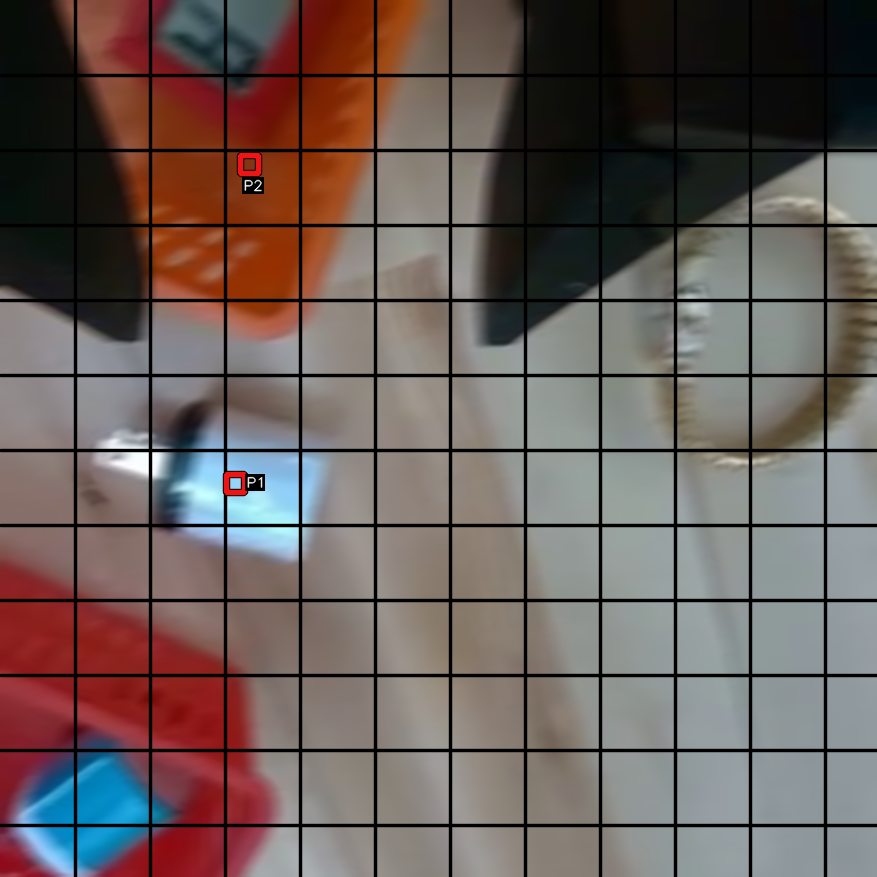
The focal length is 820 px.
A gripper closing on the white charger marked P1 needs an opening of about 30 mm.
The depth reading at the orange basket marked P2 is 186 mm.
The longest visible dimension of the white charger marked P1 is 52 mm.
